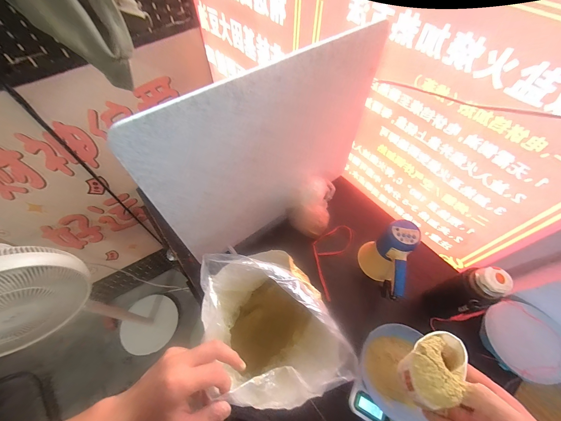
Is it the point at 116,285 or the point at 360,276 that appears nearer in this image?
the point at 360,276

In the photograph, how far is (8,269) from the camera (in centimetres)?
55.2

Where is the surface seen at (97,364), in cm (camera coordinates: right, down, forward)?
(-99.8, 84.2, 132.7)

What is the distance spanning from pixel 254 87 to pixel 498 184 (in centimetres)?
71.6

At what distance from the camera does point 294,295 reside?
34.1cm

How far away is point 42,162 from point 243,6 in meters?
1.048

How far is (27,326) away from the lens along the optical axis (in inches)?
25.87

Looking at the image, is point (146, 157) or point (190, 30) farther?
point (190, 30)

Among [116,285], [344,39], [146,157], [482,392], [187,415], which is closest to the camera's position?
[482,392]

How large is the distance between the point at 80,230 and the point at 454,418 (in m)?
1.230

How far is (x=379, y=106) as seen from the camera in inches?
33.56

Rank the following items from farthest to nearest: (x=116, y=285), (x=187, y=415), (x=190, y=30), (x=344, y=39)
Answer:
(x=116, y=285)
(x=190, y=30)
(x=344, y=39)
(x=187, y=415)

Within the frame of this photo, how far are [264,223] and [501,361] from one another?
727 millimetres

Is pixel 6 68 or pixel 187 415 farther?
pixel 6 68

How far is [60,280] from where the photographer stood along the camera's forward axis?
24.71 inches

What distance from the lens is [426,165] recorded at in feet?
2.720

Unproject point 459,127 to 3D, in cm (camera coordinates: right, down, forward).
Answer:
(49.7, -23.2, 67.7)

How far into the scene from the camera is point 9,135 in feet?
2.240

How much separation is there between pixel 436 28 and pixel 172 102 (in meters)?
0.680

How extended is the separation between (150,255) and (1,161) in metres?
0.818

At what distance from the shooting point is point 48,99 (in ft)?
1.993

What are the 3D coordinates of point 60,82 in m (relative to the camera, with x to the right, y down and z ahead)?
(-0.549, -0.320, 0.605)

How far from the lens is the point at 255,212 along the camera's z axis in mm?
745
